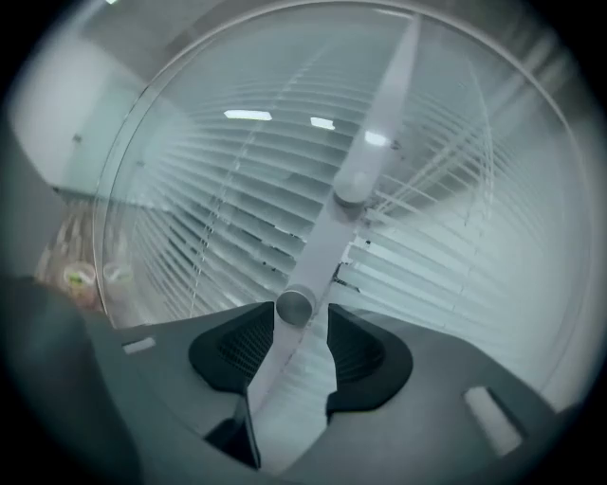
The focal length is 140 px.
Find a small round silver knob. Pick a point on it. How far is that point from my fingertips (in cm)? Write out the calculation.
Where the fingertips would meet: at (295, 305), depth ~ 10.7 cm
Small round silver knob: at (294, 306), depth ~ 10.9 cm
Forward = object depth - fingertip depth = 10.9 - 10.7 = 0.2 cm
Right of the fingertips ~ -0.1 cm
Down from the fingertips ~ 0.2 cm
Total distance = sqrt(forward**2 + right**2 + down**2) = sqrt(0.2**2 + (-0.1)**2 + 0.2**2) = 0.3 cm
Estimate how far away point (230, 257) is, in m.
0.179
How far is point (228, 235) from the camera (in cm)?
18.1
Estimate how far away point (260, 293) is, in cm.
16.5
